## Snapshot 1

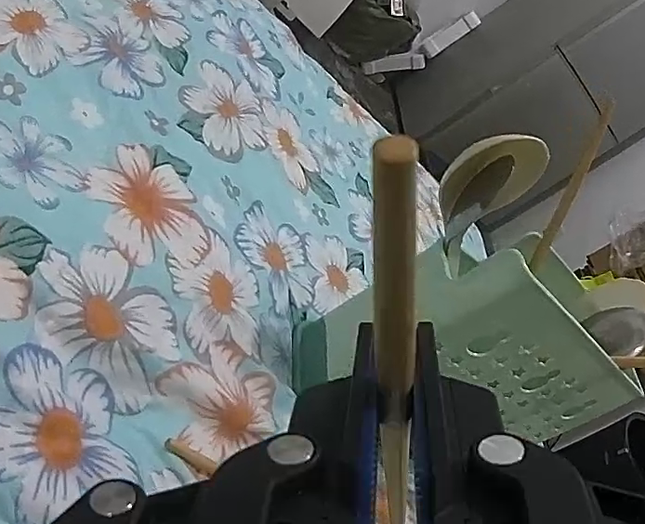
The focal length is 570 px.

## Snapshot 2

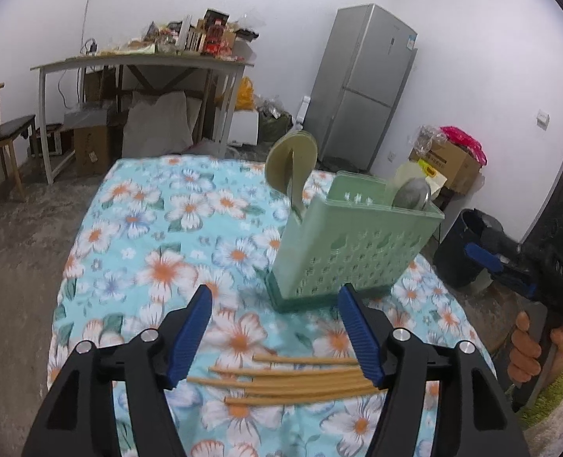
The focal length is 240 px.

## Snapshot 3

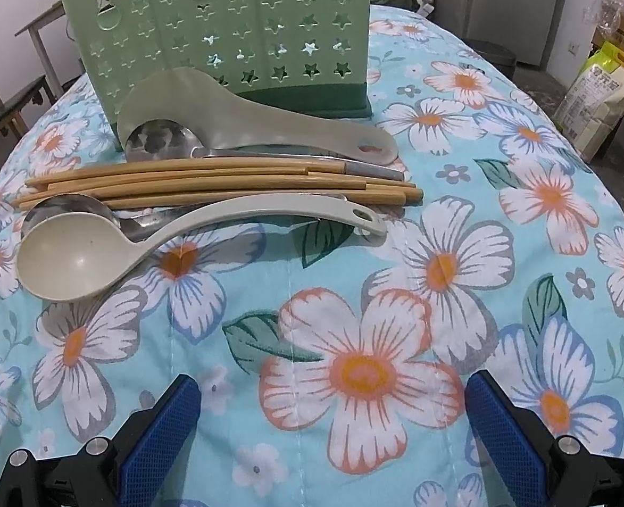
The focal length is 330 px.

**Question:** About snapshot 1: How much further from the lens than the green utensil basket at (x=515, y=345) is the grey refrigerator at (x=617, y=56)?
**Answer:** 162.6 cm.

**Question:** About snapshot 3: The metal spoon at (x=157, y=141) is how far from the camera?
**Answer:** 17.2 cm.

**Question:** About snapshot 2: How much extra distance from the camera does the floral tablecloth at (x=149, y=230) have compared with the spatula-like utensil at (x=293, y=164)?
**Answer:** 6.2 cm.

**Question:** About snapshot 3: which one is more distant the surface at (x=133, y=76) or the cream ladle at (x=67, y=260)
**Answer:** The surface at (x=133, y=76).

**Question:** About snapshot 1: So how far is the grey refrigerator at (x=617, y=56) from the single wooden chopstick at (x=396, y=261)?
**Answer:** 228.1 cm.

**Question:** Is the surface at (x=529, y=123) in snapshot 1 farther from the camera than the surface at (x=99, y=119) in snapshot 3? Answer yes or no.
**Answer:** Yes.

